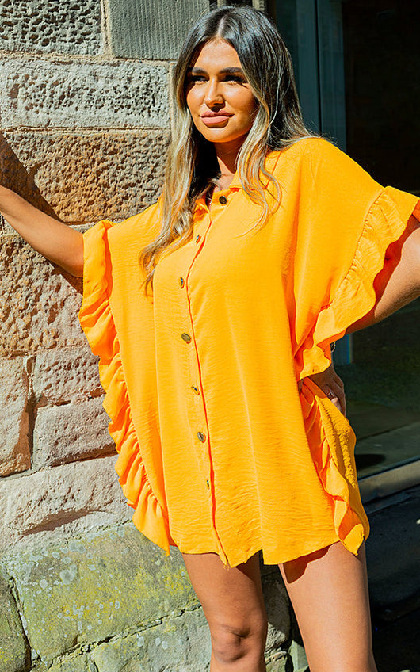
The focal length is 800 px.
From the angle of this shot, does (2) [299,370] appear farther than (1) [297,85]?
No

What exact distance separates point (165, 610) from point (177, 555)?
157 mm

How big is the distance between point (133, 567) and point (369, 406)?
82.8 inches

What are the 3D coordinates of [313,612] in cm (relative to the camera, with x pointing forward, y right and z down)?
(187, 24, 64)

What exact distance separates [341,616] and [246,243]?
2.89 feet

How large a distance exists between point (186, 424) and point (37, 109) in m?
0.91

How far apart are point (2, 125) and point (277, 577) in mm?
1590

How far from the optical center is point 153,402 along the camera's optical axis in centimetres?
212

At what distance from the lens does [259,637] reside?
6.87 ft

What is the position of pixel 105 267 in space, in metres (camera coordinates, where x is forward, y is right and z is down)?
(2.07, -0.27, -0.18)

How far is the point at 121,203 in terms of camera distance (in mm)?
2237

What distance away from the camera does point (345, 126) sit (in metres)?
3.68

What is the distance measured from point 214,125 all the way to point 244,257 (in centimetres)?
34

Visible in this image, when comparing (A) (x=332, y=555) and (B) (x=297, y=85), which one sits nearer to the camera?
(A) (x=332, y=555)

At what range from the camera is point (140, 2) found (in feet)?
7.17

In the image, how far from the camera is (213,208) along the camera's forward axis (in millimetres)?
1955

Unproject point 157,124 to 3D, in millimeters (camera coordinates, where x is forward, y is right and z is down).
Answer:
(2268, -151, -609)

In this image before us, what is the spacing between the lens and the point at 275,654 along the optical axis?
258 cm

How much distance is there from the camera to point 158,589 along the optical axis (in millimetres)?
2301

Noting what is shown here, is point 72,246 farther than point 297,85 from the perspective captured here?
No

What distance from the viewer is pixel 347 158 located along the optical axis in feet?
6.12
